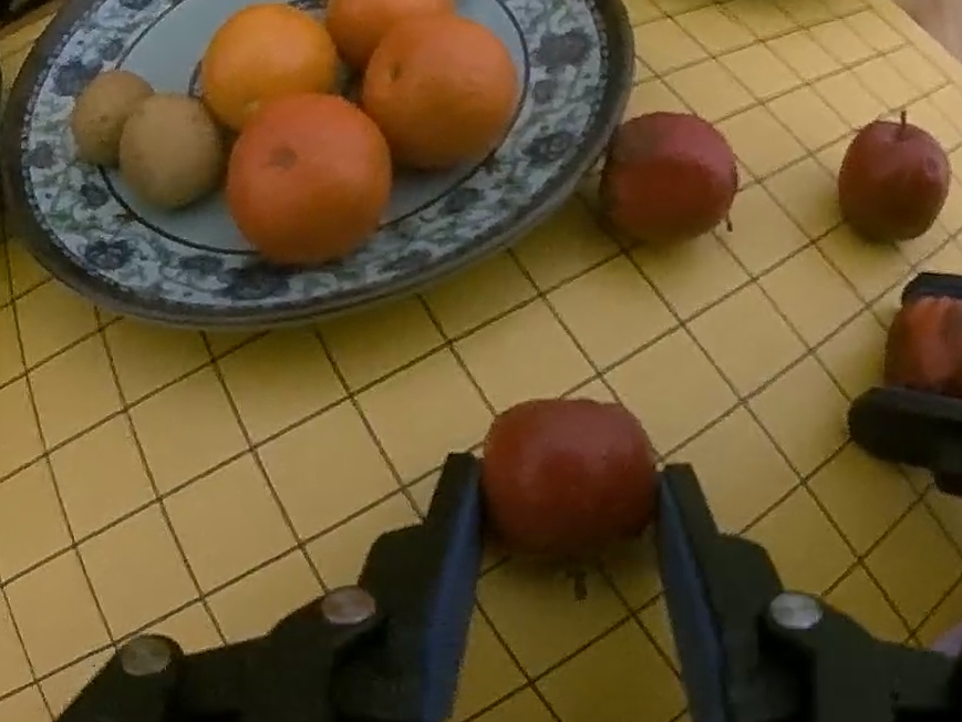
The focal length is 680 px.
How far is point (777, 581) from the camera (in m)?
0.083
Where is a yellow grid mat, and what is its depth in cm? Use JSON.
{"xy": [172, 467], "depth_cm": 12.0}
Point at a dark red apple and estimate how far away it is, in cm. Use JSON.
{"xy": [570, 475], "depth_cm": 10.4}
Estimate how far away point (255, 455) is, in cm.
12.5
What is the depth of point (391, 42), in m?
0.136
